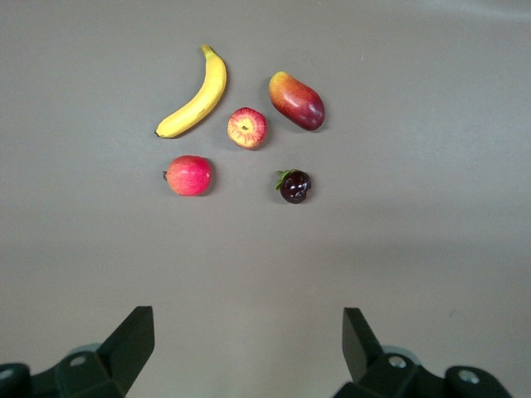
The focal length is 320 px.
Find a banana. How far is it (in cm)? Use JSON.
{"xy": [183, 119], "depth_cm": 58.7}
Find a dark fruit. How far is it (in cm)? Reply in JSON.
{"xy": [294, 184], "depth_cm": 57.5}
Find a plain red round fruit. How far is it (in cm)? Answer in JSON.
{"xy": [188, 173], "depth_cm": 56.7}
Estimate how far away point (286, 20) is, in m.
0.59
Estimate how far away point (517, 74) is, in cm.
58.5
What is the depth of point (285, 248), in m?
0.64
